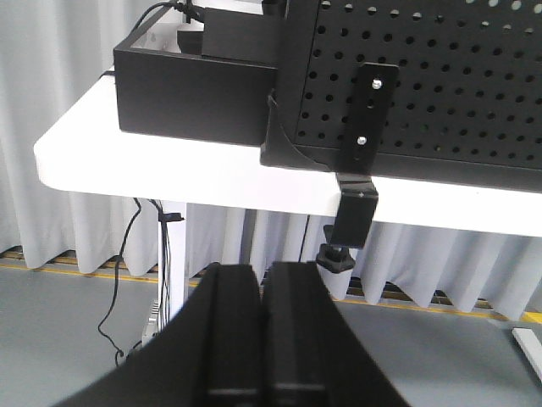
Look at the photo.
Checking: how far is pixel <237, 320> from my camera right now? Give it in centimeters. 8.9 cm
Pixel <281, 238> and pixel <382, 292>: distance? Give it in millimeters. 393 mm
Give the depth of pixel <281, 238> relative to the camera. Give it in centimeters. 130.0 cm
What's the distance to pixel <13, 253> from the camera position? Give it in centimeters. 137.4 cm
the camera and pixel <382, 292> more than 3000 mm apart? No
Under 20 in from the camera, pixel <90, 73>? No
